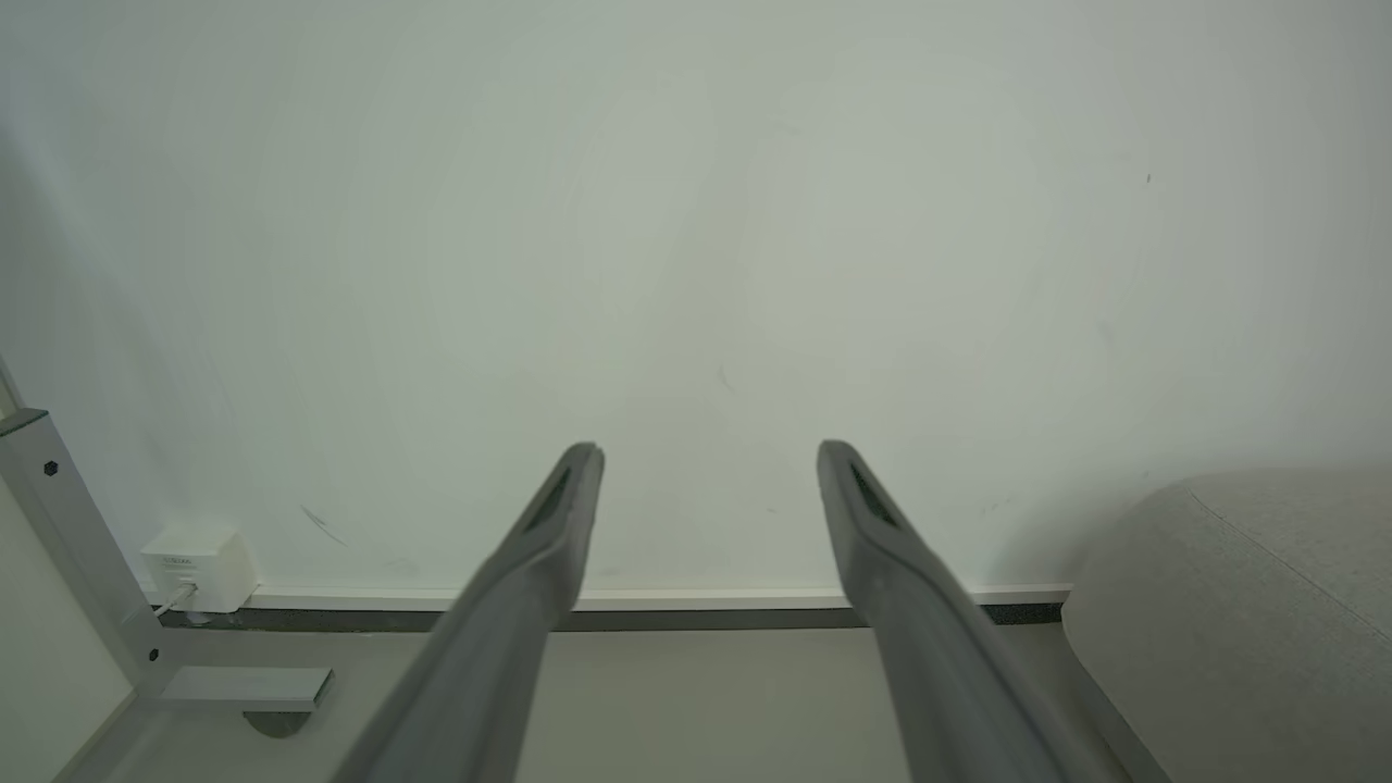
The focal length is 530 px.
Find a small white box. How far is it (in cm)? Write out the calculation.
Pixel: (201, 566)
Edges: (197, 523), (200, 613)
Size in pixels = √((200 - 197)² + (613 - 523)²) = 90 px
True size ≈ 10.8 cm
Distance from the camera = focal length · true size / size in pixels = 530 · 10.8 / 90 = 63.6 cm
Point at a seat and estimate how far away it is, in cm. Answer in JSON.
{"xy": [1240, 621], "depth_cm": 41.7}
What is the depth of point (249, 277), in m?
0.49
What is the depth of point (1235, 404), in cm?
62.2
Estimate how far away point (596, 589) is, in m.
0.69
